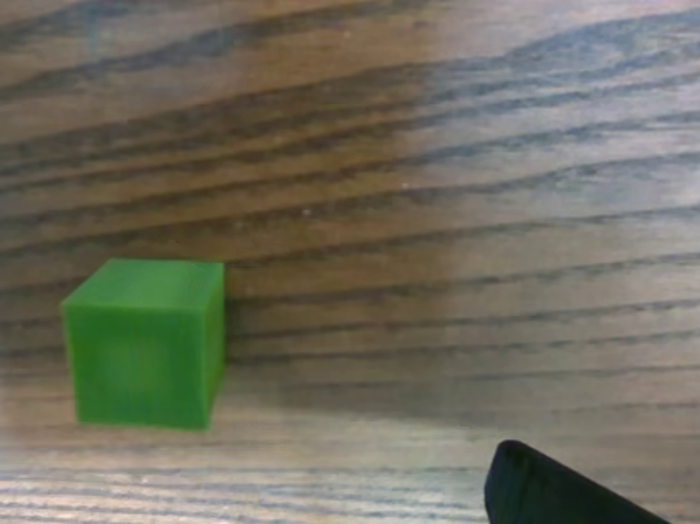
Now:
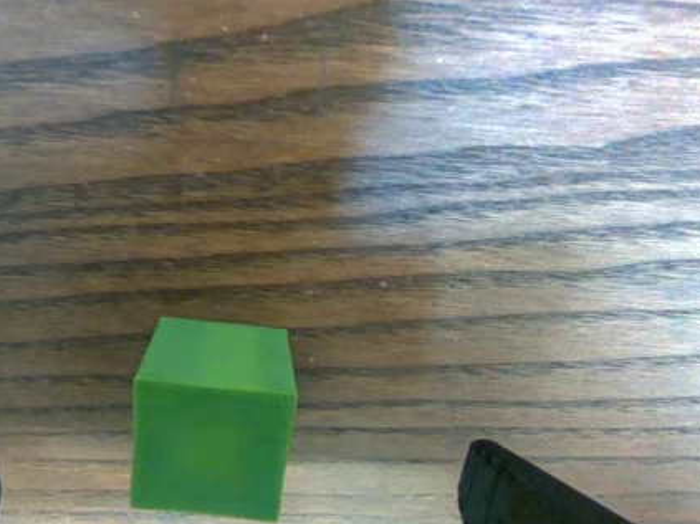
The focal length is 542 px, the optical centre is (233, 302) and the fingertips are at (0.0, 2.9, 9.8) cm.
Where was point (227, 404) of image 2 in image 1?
[144, 322]
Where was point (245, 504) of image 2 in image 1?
[171, 414]
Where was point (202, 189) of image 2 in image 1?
[128, 136]
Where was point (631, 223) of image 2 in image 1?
[544, 130]
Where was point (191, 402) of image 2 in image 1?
[114, 323]
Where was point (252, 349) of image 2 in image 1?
[180, 278]
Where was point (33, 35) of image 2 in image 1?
out of view
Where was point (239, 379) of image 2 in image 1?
[157, 302]
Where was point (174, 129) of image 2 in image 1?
[96, 84]
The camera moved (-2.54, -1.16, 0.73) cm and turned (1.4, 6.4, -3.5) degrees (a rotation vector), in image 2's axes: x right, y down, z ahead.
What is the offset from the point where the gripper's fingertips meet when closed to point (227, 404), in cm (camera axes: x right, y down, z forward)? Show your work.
Match in image 1: (144, 322)
Lens distortion: small
Corrected for the turn = (144, 322) rotated by (-1.4, -6.4, 3.5) degrees = (79, 328)
Shift in x = 79 − 227 = -148 px
Pixels from centre = 79 − 233 = -154 px
Depth = (focal length × move right − pixels from centre × move ahead) / shift = (542 × (-2.54) − (-154) × 0.73) / (-148) = (-1376.68 − (-112.42)) / (-148) = -1264.26 / (-148) = 8.5 cm
Right of the camera = (x − centre x) × depth / focal length = (227 − 233) × 8.5 / 542 = -0.1 cm
Down from the camera = (y − centre y) × depth / focal length = (404 − 302) × 8.5 / 542 = 1.6 cm
From the fingertips = (right, down, depth) − fingertips = (-0.1, 1.6, 8.5) − (0.0, 2.9, 9.8) = (-0.1, -1.3, -1.3) cm
If I closed now, would that point be between the fingertips? maybe
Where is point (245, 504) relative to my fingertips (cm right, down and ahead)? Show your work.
Match in image 1: (171, 414)
Lens distortion: small
Corrected for the turn = (171, 414) rotated by (-1.4, -6.4, 3.5) degrees = (101, 424)
Shift in x = 101 − 245 = -144 px
Pixels from centre = 101 − 233 = -132 px
Depth = (focal length × move right − pixels from centre × move ahead) / shift = (542 × (-2.54) − (-132) × 0.73) / (-144) = (-1376.68 − (-96.36)) / (-144) = -1280.32 / (-144) = 8.9 cm
Right of the camera = (x − centre x) × depth / focal length = (245 − 233) × 8.9 / 542 = 0.2 cm
Down from the camera = (y − centre y) × depth / focal length = (504 − 302) × 8.9 / 542 = 3.3 cm
From the fingertips = (right, down, depth) − fingertips = (0.2, 3.3, 8.9) − (0.0, 2.9, 9.8) = (0.2, 0.4, -0.9) cm
If I closed now, would that point be between the fingertips? yes
